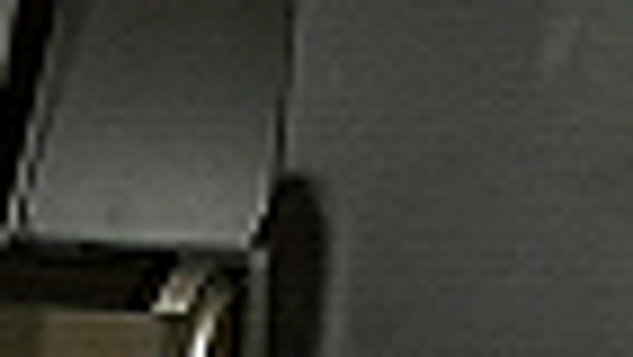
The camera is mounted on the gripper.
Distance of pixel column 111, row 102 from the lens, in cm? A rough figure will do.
52 cm.

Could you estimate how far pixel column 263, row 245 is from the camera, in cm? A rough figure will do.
39 cm.

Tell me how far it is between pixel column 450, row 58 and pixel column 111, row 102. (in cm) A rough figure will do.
21 cm.

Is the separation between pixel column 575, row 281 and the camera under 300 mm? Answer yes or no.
No.

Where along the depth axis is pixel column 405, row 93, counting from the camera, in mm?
442 mm.

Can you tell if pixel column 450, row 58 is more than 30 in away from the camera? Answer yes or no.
No.

